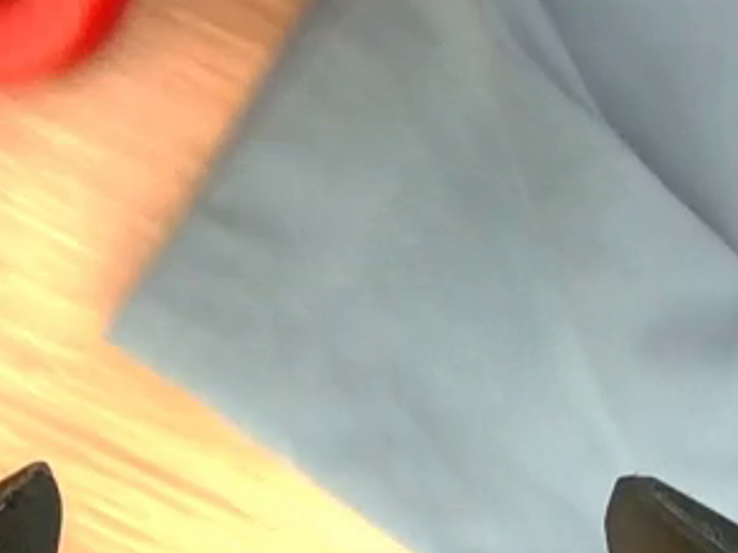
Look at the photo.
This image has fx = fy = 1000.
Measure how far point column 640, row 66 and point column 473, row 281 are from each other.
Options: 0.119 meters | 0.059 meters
0.059 meters
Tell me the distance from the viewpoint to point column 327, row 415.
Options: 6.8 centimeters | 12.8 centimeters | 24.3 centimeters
24.3 centimeters
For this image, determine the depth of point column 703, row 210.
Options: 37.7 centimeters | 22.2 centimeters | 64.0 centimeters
22.2 centimeters
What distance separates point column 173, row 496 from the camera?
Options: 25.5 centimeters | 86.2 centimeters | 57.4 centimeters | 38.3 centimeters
25.5 centimeters
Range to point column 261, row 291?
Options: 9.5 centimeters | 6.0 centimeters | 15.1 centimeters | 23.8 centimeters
23.8 centimeters
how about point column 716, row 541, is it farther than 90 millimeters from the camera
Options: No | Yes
Yes
